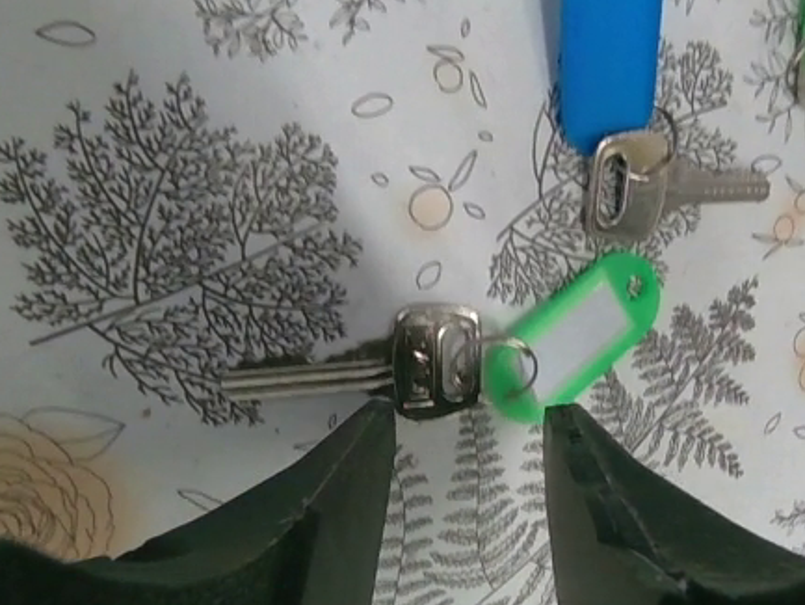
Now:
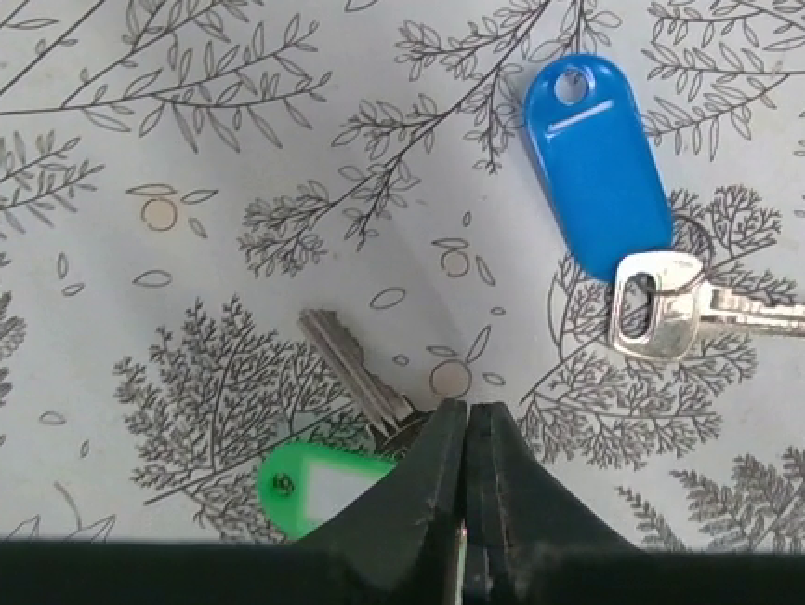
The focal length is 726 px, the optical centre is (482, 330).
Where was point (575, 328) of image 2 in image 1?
[556, 164]
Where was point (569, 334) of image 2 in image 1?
[550, 170]
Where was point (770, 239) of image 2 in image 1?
[723, 100]
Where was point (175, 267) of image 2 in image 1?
[102, 23]
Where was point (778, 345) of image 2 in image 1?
[718, 205]
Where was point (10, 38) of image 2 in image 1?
out of view
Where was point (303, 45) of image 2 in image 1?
out of view
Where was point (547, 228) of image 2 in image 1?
[541, 53]
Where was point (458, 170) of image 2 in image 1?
out of view
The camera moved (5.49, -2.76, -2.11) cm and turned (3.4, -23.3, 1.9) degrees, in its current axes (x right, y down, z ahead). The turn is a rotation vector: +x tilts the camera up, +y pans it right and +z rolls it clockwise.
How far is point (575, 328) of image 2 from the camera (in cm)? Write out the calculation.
Same point in image 1: (556, 164)
Lens distortion: small
With the camera's turn undone = (556, 164) rotated by (-3.4, 23.3, -1.9) degrees = (877, 182)
Disparity in x = 877 - 575 = 302 px
Pixels from centre = 877 - 482 = 395 px
Depth = (focal length · move right - pixels from centre · move ahead) / disparity = (726 · 5.49 - 395 · (-2.11)) / 302 = (3985.74 - (-833.45)) / 302 = 4819.19 / 302 = 16.0 cm
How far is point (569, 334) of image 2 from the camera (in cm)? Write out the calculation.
Same point in image 1: (550, 170)
Lens distortion: small
With the camera's turn undone = (550, 170) rotated by (-3.4, 23.3, -1.9) degrees = (870, 190)
Disparity in x = 870 - 569 = 301 px
Pixels from centre = 870 - 482 = 388 px
Depth = (focal length · move right - pixels from centre · move ahead) / disparity = (726 · 5.49 - 388 · (-2.11)) / 301 = (3985.74 - (-818.68)) / 301 = 4804.42 / 301 = 16.0 cm
